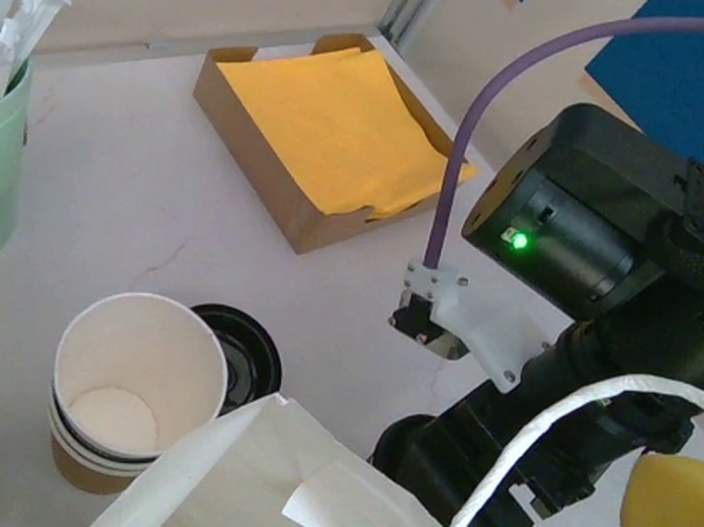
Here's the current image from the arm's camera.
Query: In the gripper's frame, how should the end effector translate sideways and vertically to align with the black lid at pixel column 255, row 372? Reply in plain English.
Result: The alignment correction needed for the black lid at pixel column 255, row 372 in the gripper frame is 0.022m left and 0.216m down.
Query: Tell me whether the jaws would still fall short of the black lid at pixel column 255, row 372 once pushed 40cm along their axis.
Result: no
